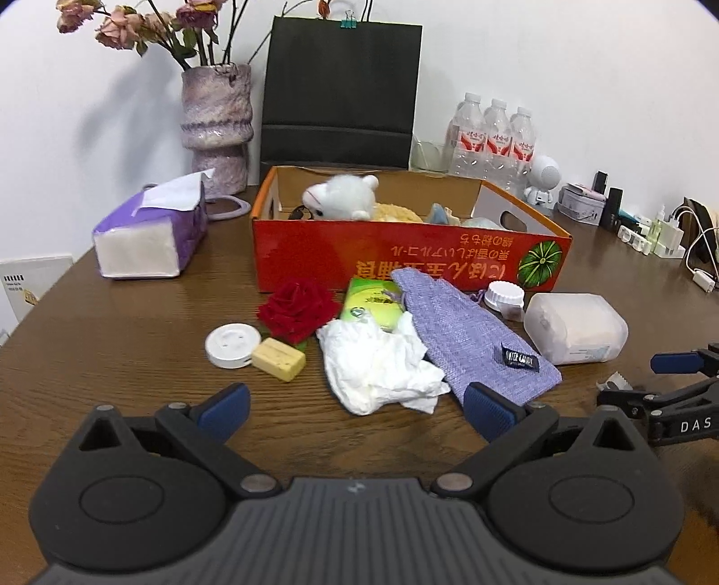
Q: Which horizontal direction does the translucent plastic case @ (575, 326) take toward the yellow block @ (279, 359) in this image, right or left?
A: left
Q: With the purple woven pouch as the goal, is the required motion of the black paper bag @ (342, 95) to the left or to the right in the image?
A: right
Q: Can you confirm whether the yellow block @ (279, 359) is narrower than 1 cm? (Y/N)
A: N
Q: To be at the black paper bag @ (342, 95), must the yellow block @ (279, 359) go farther from the camera or closer to it?
A: farther
Q: The purple tissue pack is fixed in place; which horizontal direction should the purple woven pouch be shifted to reach it?
A: left
Q: In terms of the image's left and right, which way does the purple tissue pack go to reach the red cardboard box @ (405, 257)?
A: right
